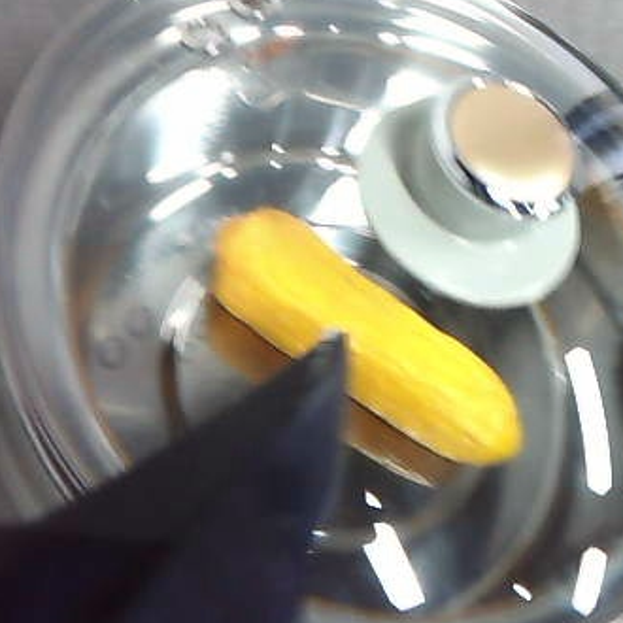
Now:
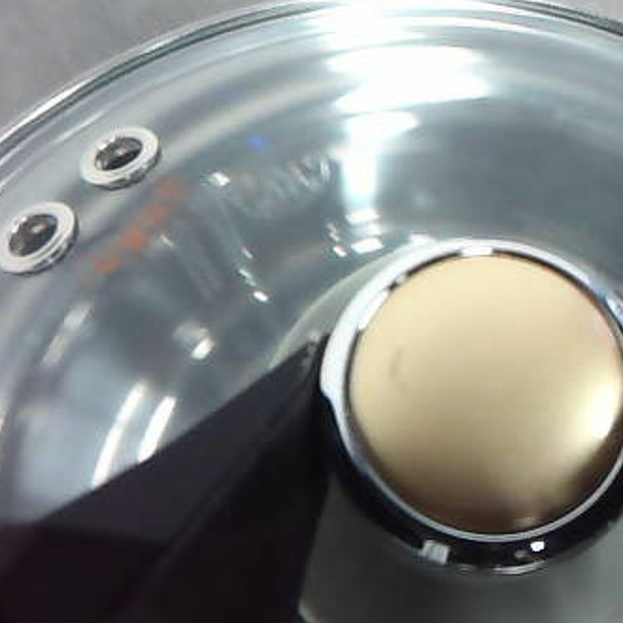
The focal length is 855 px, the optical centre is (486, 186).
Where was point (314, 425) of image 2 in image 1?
on the gripper
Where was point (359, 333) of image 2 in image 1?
moved
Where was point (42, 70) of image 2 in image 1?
out of view
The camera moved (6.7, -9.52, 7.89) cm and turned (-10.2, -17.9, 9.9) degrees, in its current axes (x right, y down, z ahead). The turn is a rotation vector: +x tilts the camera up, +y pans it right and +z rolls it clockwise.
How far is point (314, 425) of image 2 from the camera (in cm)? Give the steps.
Match in image 1: it moves with the camera, so can't triangulate
Depth by eye ~ 10.8 cm
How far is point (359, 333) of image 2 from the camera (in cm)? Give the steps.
Match in image 1: it moved, so can't triangulate
Depth by eye ~ 11.0 cm
